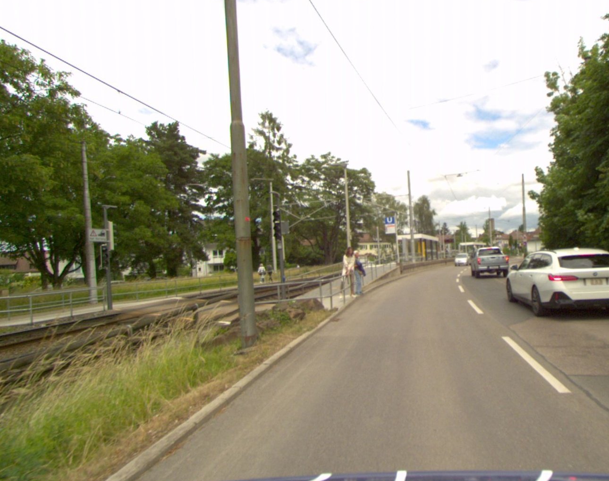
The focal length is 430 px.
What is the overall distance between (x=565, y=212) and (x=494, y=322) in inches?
325

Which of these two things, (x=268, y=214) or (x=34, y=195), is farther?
(x=268, y=214)

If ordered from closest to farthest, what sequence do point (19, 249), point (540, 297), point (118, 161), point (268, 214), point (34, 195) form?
point (540, 297)
point (34, 195)
point (19, 249)
point (118, 161)
point (268, 214)

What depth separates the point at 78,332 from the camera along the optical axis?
15.0 m

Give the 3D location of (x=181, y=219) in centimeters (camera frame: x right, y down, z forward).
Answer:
(-1201, -214, 4968)

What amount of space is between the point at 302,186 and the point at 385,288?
4371 cm

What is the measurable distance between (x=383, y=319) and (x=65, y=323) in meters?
11.8

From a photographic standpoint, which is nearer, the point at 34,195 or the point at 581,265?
the point at 581,265

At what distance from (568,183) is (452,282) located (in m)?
8.28

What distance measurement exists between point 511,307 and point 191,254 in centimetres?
4036

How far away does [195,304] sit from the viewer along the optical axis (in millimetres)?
20536

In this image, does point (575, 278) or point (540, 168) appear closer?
point (575, 278)

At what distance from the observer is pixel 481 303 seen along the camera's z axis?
12431 millimetres

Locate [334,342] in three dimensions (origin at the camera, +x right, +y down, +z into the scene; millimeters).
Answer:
(658, 1944, 8160)

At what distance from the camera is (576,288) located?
706cm

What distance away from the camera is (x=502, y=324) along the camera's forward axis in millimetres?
8771

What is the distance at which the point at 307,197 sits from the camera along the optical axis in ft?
176

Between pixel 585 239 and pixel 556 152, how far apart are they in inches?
184

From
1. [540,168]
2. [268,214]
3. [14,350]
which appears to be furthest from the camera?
[268,214]

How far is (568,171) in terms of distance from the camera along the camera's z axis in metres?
15.3

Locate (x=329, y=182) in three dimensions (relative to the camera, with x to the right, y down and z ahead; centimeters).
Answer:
(378, -710, 5428)

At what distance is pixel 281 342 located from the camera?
7813 millimetres

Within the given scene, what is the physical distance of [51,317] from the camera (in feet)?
63.0
